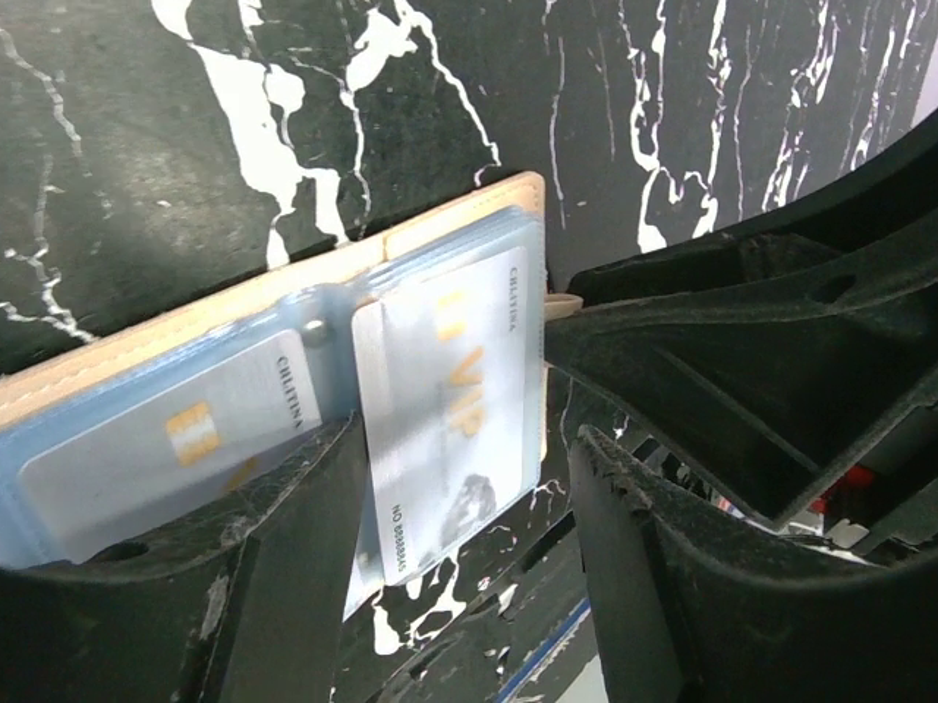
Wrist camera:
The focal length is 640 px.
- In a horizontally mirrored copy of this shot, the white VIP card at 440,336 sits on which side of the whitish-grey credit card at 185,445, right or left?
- left
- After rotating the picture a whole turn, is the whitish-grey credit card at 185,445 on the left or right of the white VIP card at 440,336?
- left
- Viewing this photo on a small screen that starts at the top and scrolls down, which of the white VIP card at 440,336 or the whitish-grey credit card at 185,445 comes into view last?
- the whitish-grey credit card
